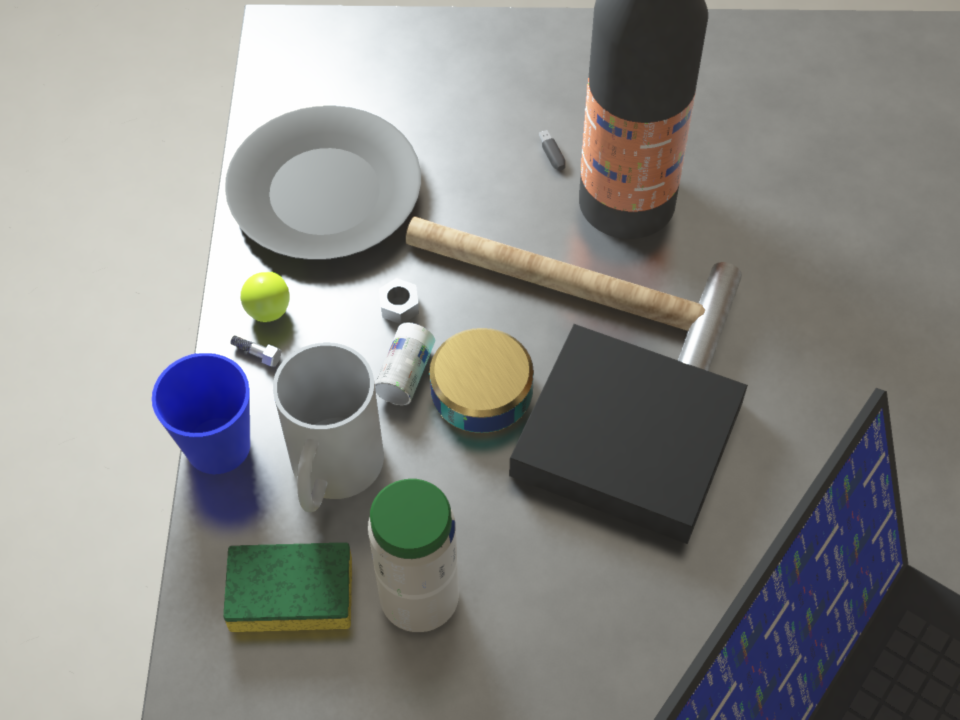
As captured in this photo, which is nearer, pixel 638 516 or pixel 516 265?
pixel 638 516

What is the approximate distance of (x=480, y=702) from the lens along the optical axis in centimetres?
106.9

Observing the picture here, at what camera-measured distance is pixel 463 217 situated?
130.5 cm

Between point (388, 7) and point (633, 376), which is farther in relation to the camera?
point (388, 7)

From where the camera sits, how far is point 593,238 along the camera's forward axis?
1291 mm

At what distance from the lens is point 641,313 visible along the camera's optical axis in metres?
1.232

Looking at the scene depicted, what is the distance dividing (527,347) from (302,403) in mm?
203

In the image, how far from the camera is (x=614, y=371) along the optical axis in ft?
3.874

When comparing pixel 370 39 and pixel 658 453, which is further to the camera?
pixel 370 39

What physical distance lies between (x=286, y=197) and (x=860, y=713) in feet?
2.163

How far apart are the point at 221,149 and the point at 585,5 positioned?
665 mm

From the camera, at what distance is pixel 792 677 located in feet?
3.247

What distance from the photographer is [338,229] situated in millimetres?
1294

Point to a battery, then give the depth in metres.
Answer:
(404, 364), 1.185 metres

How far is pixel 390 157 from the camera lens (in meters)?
1.327

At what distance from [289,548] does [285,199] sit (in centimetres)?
35.7

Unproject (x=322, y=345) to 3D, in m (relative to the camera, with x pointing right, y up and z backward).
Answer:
(-0.119, 0.011, -1.098)

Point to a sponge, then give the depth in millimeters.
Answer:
[288, 587], 1088 millimeters

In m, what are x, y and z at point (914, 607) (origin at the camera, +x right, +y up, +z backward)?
(0.327, -0.186, -1.093)
